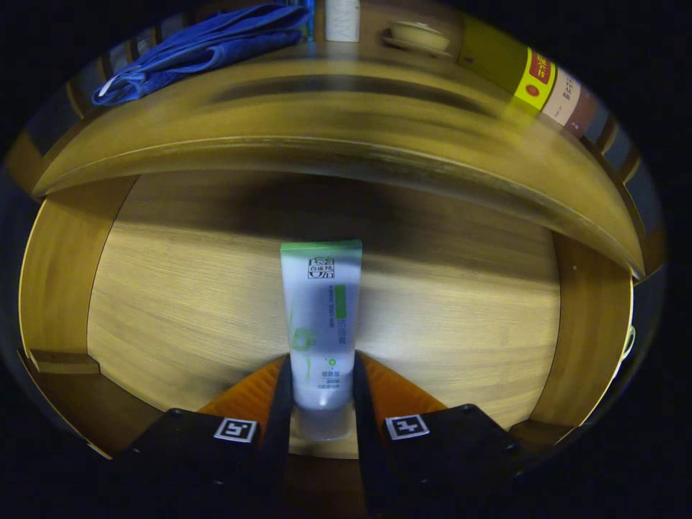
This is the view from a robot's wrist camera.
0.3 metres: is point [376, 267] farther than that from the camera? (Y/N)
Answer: N
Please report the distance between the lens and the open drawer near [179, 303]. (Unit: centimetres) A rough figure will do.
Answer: 14 centimetres.
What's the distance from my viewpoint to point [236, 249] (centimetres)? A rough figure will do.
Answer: Around 15 centimetres.
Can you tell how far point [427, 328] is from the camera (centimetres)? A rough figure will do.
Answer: Roughly 14 centimetres.
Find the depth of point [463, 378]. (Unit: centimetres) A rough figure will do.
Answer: Around 13 centimetres.
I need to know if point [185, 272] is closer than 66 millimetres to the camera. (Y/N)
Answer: N
